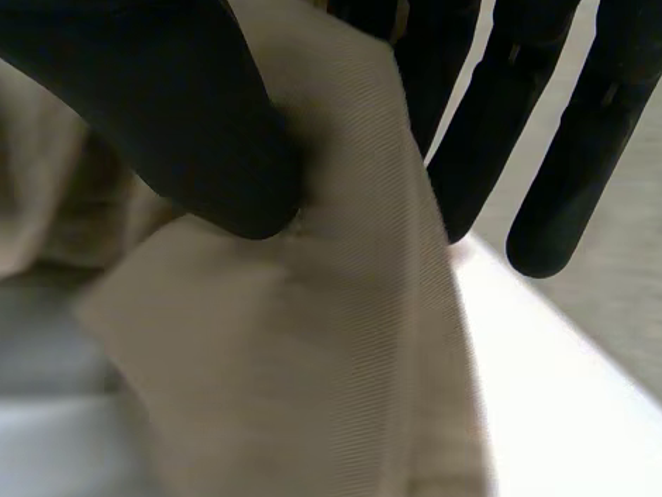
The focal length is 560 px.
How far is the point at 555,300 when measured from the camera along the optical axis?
24.50 inches

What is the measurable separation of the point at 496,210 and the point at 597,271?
13.7 cm

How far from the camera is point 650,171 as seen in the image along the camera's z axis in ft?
1.857

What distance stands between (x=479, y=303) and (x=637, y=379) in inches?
9.69

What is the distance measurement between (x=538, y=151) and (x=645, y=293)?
19.8 centimetres

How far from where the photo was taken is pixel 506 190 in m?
0.656

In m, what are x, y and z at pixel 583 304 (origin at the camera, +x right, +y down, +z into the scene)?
(0.285, 0.063, 0.605)

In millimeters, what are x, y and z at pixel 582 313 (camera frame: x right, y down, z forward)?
(284, 73, 605)

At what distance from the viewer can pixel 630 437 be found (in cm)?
41.8

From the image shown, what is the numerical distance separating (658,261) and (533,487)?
1.279 feet

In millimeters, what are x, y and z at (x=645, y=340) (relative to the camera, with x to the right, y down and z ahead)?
(337, 98, 567)

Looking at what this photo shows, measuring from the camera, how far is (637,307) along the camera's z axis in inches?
22.53

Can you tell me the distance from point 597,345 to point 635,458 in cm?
22.1

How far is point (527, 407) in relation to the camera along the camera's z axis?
35.0 centimetres

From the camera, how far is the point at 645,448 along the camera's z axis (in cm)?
42.0

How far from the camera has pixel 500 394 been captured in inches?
13.44

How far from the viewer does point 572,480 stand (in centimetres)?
30.5
